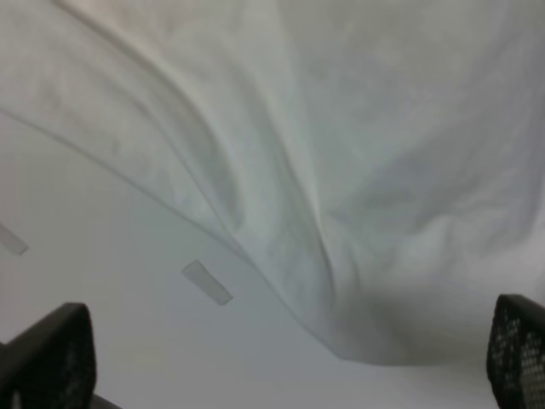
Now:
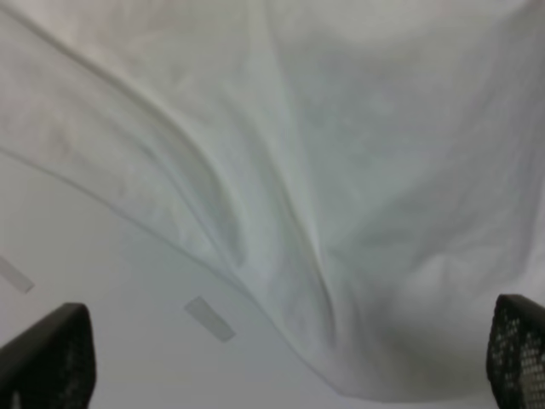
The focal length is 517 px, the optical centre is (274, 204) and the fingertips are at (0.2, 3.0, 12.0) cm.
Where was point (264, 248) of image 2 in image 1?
[263, 210]
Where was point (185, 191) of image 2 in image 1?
[181, 150]
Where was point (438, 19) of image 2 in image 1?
out of view
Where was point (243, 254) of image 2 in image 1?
[241, 216]
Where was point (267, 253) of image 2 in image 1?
[266, 215]
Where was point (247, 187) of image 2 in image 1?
[245, 146]
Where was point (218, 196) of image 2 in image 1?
[215, 156]
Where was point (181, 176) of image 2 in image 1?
[177, 135]
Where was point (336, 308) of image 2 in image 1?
[336, 272]
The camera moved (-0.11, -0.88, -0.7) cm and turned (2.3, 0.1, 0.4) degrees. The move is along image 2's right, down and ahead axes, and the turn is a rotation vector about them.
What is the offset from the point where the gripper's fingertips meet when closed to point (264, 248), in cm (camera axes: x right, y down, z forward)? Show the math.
Match in image 1: (263, 210)
Lens distortion: small
With the camera's turn undone = (263, 210) rotated by (-2.3, -0.1, -0.4) degrees = (262, 231)
Disparity in y = 231 - 248 = -17 px
Pixels from centre = 231 - 204 = 27 px
Depth = (focal length * move down - pixels from centre * move ahead) / disparity = (517 * (-0.88) - 27 * (-0.7)) / (-17) = (-454.96 - (-18.9)) / (-17) = -436.06 / (-17) = 25.7 cm
Right of the camera = (x - centre x) * depth / focal length = (264 - 274) * 25.7 / 517 = -0.5 cm
Down from the camera = (y - centre y) * depth / focal length = (248 - 204) * 25.7 / 517 = 2.2 cm
Offset = (right, down, depth) - fingertips = (-0.5, 2.2, 25.7) - (0.2, 3.0, 12.0) = (-0.7, -0.8, 13.7) cm
Between the fingers? no
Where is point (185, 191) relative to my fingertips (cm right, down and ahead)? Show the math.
Match in image 1: (181, 150)
Lens distortion: small
With the camera's turn undone = (181, 150) rotated by (-2.3, -0.1, -0.4) degrees = (180, 172)
Disparity in y = 172 - 191 = -19 px
Pixels from centre = 172 - 204 = -32 px
Depth = (focal length * move down - pixels from centre * move ahead) / disparity = (517 * (-0.88) - (-32) * (-0.7)) / (-19) = (-454.96 - 22.4) / (-19) = -477.36 / (-19) = 25.1 cm
Right of the camera = (x - centre x) * depth / focal length = (185 - 274) * 25.1 / 517 = -4.3 cm
Down from the camera = (y - centre y) * depth / focal length = (191 - 204) * 25.1 / 517 = -0.6 cm
Offset = (right, down, depth) - fingertips = (-4.3, -0.6, 25.1) - (0.2, 3.0, 12.0) = (-4.5, -3.6, 13.1) cm
Between the fingers? no
